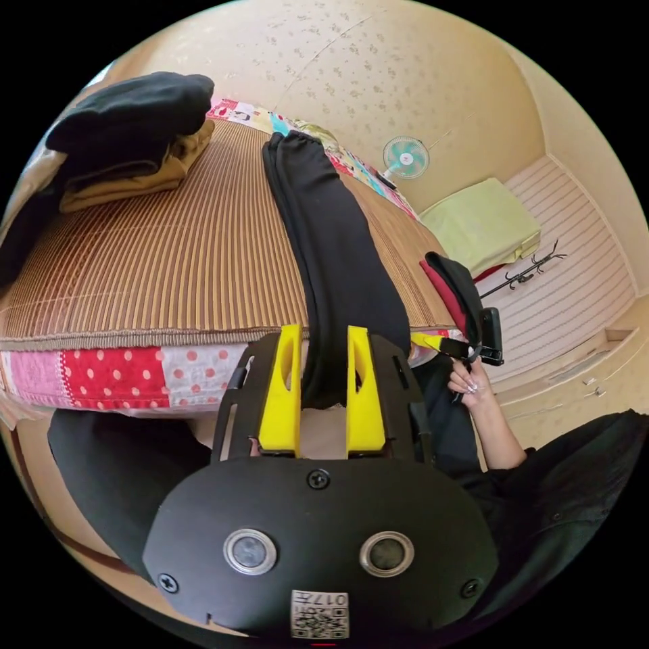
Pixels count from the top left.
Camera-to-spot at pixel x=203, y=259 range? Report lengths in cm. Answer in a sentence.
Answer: It's 17.8 cm away.
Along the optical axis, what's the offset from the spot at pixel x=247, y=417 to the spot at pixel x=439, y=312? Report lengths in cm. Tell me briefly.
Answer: 48.2 cm more distance.
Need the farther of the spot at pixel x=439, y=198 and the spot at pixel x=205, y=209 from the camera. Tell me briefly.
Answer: Farther: the spot at pixel x=439, y=198
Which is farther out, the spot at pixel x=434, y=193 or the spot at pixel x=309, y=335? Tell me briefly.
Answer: The spot at pixel x=434, y=193, by depth.
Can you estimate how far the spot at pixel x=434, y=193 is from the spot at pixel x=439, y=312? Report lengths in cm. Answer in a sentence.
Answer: That's roughly 168.6 cm.
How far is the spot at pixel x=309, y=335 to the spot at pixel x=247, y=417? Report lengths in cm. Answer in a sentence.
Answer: That's roughly 15.3 cm.
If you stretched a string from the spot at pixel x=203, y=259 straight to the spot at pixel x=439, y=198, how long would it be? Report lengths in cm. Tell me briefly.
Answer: Looks like 219.7 cm.
